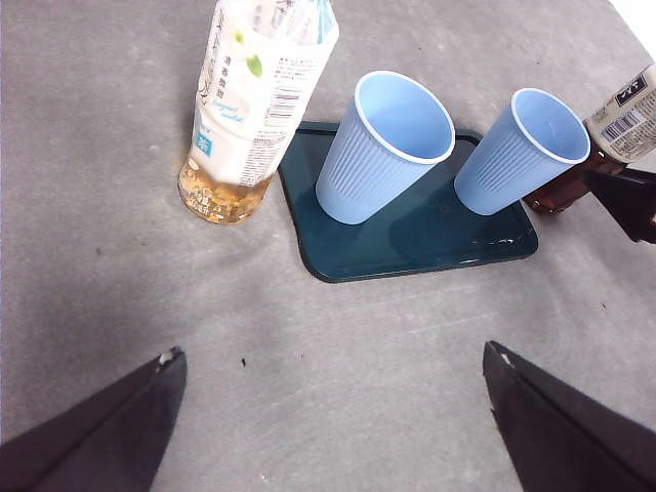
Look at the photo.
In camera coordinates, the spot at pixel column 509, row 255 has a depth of 0.46 meters.
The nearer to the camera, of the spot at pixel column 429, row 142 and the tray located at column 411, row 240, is the spot at pixel column 429, row 142.
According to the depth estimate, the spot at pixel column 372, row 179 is 0.34 meters from the camera.
